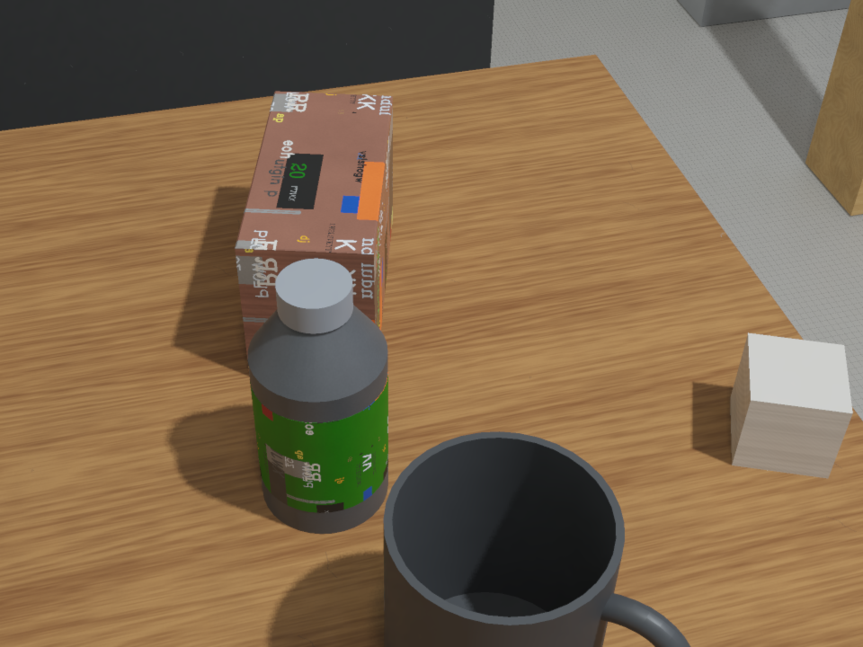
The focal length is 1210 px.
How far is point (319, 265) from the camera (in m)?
0.479
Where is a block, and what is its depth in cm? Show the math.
Pixel: (789, 405)
Opposite edges: (782, 472), (800, 339)
Size in the image = √((800 − 782)² + (472 − 339)²) = 134 px
Real size ≈ 6.2 cm
Depth = focal length × real size ÷ size in the image = 1210 × 6.2 ÷ 134 = 56.0 cm
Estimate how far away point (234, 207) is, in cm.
70.4
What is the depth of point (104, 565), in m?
0.518
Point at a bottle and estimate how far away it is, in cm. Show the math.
Pixel: (320, 402)
Opposite edges: (252, 396), (387, 396)
Size in the image = 387 − 252 = 135 px
Real size ≈ 5.5 cm
Depth = focal length × real size ÷ size in the image = 1210 × 5.5 ÷ 135 = 49.3 cm
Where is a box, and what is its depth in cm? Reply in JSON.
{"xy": [319, 199], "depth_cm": 57.4}
